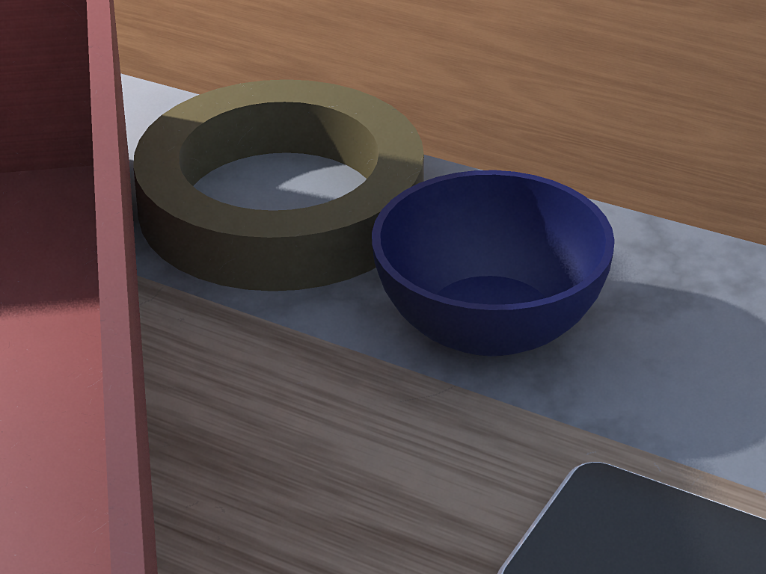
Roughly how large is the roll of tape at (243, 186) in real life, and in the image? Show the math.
True size ≈ 10.8 cm
Endpoints: (135, 191), (423, 179)
Size in pixels = √((423 - 135)² + (191 - 179)²) = 288 px
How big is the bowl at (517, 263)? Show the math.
True size ≈ 8.0 cm
Endpoints: (375, 263), (610, 263)
Size in pixels = 610 - 375 = 235 px
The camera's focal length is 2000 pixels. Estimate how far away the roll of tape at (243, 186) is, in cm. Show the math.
Distance from the camera = focal length × true size / size in pixels = 2000 × 10.8 / 288 = 75.0 cm
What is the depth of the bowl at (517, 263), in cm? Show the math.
Distance from the camera = focal length × true size / size in pixels = 2000 × 8.0 / 235 = 68.1 cm
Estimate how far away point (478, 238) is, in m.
0.733
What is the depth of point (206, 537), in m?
0.628
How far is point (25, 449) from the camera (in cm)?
65.7
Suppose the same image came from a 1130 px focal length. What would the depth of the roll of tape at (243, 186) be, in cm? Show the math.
Distance from the camera = focal length × true size / size in pixels = 1130 × 10.8 / 288 = 42.4 cm
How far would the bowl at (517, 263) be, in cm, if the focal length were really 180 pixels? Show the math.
Distance from the camera = focal length × true size / size in pixels = 180 × 8.0 / 235 = 6.1 cm
